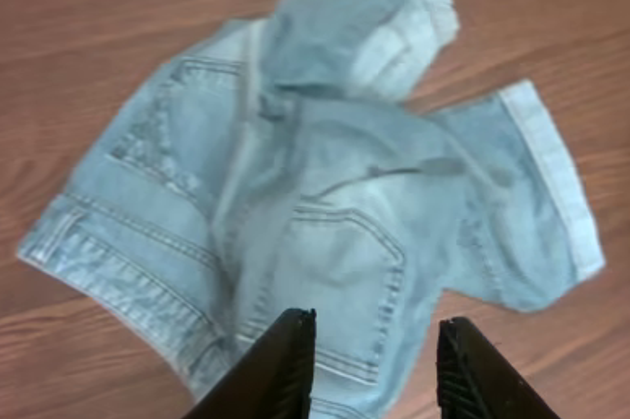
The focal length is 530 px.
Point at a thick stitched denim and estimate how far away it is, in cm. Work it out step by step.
Location: (268, 195)
Edges: (198, 45), (420, 348)
Span in the image = √((420 - 198)² + (348 - 45)²) = 376 px
Physical span ≈ 33.4 cm
Depth = focal length · physical span / span in the image = 530 · 33.4 / 376 = 47.1 cm
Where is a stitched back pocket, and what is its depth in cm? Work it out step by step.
Location: (336, 260)
Edges: (271, 264), (396, 310)
Span in the image = √((396 - 271)² + (310 - 264)²) = 133 px
Physical span ≈ 11.0 cm
Depth = focal length · physical span / span in the image = 530 · 11.0 / 133 = 43.8 cm
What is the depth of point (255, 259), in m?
0.427
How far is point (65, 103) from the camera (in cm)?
45.6
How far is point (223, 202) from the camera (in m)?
0.459
